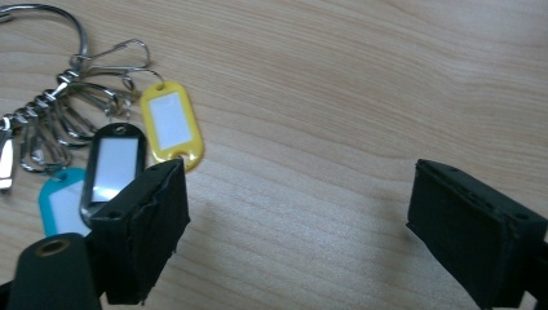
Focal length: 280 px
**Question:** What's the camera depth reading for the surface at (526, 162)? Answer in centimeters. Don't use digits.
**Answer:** twelve centimetres

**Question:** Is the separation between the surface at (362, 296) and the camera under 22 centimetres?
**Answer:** yes

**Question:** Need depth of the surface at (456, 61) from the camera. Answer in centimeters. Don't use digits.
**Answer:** fourteen centimetres

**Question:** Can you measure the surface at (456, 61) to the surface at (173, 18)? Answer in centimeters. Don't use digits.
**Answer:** fifteen centimetres

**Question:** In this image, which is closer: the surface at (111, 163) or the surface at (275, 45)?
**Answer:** the surface at (111, 163)

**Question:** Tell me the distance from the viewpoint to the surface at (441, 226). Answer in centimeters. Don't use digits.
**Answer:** eight centimetres

